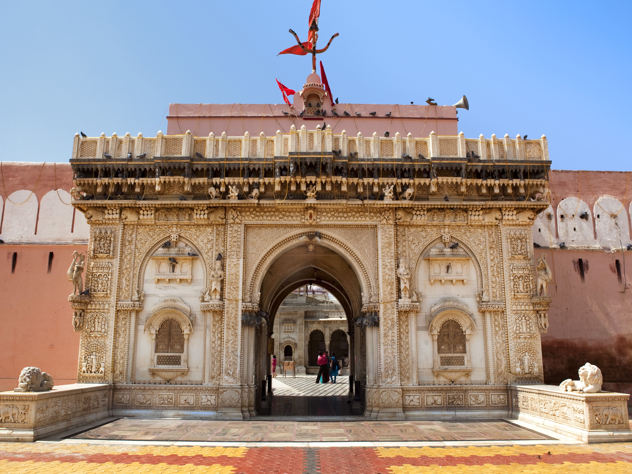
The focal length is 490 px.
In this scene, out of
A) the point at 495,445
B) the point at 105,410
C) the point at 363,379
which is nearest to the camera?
the point at 495,445

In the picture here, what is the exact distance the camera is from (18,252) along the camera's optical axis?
14.1 m

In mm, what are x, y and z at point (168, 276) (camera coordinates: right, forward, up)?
(-3378, 11244, -906)

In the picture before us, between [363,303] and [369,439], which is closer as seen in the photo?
[369,439]

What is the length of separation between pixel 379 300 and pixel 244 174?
4.24 metres

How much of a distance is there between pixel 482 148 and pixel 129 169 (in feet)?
27.2

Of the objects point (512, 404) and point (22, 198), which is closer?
point (512, 404)

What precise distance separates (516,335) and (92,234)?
997 cm

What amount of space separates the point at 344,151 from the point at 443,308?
13.9ft

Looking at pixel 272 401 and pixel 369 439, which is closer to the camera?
pixel 369 439

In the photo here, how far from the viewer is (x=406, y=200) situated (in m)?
11.4

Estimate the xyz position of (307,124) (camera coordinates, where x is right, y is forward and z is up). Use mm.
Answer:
(-228, 13243, 3031)

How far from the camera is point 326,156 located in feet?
36.3

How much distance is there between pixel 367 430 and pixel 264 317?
4.57 metres

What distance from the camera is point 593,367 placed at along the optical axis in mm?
8502

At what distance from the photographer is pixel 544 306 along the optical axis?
36.1 feet

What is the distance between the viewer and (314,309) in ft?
96.7

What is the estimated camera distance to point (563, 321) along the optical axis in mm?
13442

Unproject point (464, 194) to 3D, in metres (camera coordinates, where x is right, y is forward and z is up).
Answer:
(3.49, 11.57, 1.00)

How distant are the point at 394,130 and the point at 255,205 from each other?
4.61 metres

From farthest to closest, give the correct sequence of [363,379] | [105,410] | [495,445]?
[363,379]
[105,410]
[495,445]

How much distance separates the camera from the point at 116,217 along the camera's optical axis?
11.4m

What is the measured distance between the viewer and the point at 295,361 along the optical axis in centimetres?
2846
